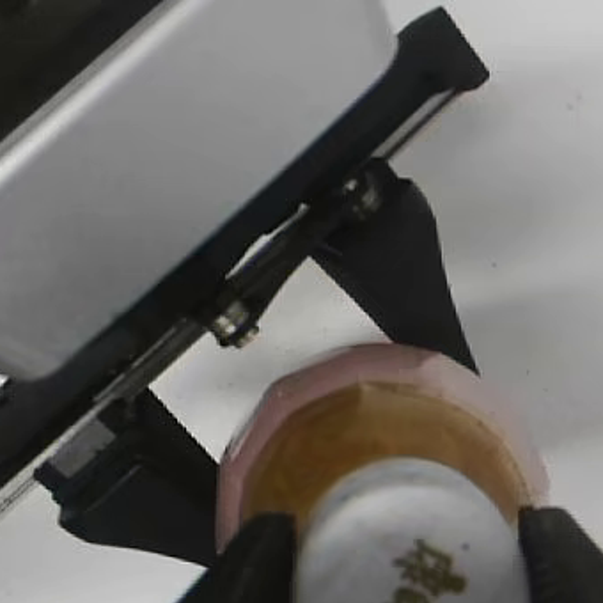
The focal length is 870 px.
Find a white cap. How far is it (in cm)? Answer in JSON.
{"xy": [410, 575], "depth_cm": 10.5}
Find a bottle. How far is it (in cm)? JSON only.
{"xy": [403, 470], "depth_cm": 11.3}
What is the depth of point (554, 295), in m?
0.329
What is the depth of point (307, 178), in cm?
17.7
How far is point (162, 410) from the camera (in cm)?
21.1
